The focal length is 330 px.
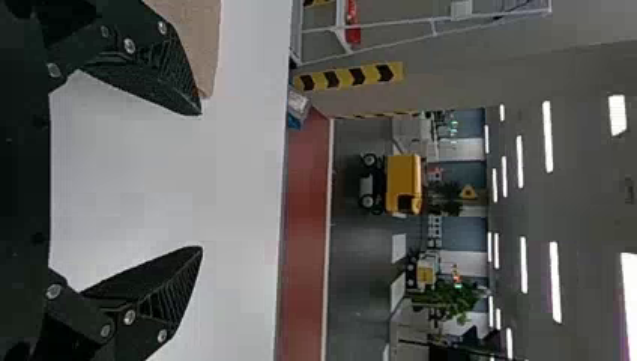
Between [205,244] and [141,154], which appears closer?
[141,154]

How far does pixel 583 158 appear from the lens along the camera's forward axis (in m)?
4.328

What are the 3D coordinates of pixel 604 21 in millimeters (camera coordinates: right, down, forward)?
(1525, -852, 1758)

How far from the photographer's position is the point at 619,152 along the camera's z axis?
3408mm

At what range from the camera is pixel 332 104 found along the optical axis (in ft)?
8.989

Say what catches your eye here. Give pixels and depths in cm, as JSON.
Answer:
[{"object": "towel", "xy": [197, 38], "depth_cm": 33.5}]

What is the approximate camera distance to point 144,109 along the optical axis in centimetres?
32.2

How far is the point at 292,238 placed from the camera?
2.405m

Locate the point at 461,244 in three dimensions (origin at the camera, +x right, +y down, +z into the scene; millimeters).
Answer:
(5000, 2357, 11730)

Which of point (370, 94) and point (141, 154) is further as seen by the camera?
point (370, 94)

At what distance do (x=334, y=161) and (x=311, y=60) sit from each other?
1.197 meters

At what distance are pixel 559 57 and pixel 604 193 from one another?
279.0 centimetres

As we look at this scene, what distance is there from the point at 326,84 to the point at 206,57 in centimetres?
211.6

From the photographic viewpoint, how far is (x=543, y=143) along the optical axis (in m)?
6.188

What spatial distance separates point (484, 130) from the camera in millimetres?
11264

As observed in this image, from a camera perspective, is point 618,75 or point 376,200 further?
point 376,200

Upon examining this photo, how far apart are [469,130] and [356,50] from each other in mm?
10434

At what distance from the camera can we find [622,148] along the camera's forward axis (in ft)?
10.950
